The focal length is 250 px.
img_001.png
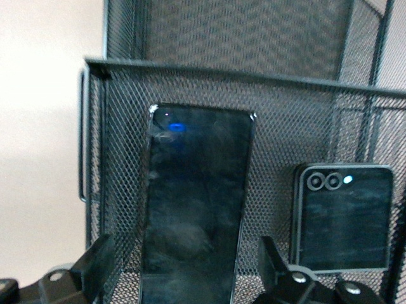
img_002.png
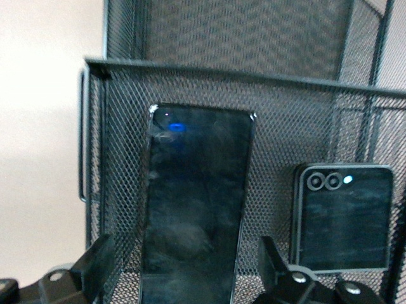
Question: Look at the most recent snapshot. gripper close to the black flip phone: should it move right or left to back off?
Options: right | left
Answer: left

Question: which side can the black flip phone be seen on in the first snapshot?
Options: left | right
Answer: right

